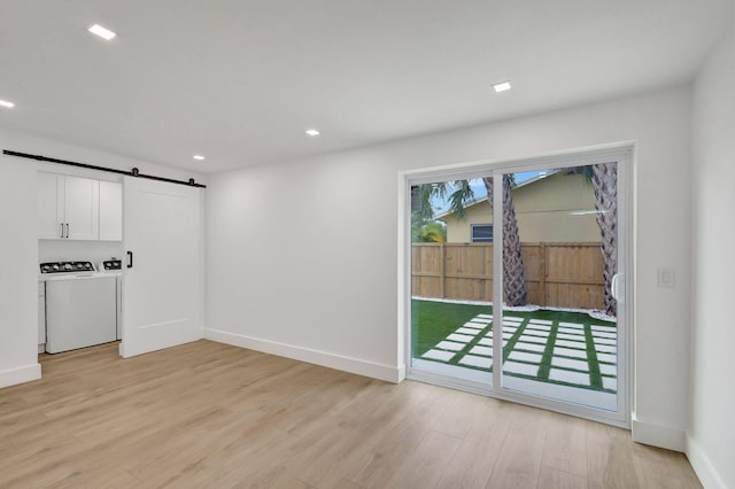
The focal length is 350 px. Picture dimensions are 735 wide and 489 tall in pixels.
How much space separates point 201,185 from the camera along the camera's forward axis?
5.04 meters

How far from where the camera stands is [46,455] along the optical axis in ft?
7.38

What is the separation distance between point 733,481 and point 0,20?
4095mm

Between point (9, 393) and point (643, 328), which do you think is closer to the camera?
point (643, 328)

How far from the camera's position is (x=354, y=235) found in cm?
381

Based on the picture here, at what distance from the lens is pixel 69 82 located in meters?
2.29

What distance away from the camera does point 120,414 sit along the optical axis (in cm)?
279

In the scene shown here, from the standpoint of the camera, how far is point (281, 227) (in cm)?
436

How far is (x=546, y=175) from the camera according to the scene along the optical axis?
9.95 feet

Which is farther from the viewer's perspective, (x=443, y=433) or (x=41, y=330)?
(x=41, y=330)

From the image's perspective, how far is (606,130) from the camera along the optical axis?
257 cm

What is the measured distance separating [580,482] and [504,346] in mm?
1249

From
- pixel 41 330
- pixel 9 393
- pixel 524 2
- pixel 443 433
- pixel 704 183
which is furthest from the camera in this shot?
pixel 41 330

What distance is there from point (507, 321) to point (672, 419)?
1.23 metres

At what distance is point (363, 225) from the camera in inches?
147

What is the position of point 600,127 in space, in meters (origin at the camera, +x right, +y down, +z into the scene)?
(1.71, -0.86, 2.59)

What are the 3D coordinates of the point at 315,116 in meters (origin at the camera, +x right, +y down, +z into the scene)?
(-0.43, -1.05, 2.89)

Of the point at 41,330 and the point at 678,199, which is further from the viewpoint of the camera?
the point at 41,330

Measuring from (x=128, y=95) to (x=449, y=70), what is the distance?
2222mm

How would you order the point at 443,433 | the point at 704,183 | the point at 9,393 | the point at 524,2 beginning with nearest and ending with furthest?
the point at 524,2 < the point at 704,183 < the point at 443,433 < the point at 9,393

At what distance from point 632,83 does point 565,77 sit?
0.48 m

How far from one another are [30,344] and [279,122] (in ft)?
11.0

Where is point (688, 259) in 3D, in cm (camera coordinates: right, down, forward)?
(210, 10, 231)
